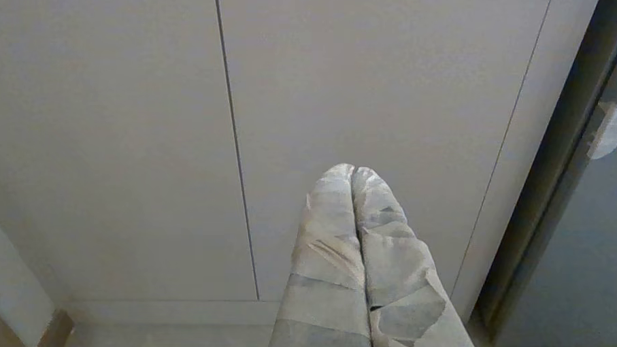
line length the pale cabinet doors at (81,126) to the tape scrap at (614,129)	0.92 metres
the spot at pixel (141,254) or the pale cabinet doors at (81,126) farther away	The spot at pixel (141,254)
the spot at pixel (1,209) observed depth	0.93 metres
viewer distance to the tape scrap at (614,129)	0.73 metres
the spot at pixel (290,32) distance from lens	0.70 metres
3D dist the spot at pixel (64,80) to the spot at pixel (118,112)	0.09 metres
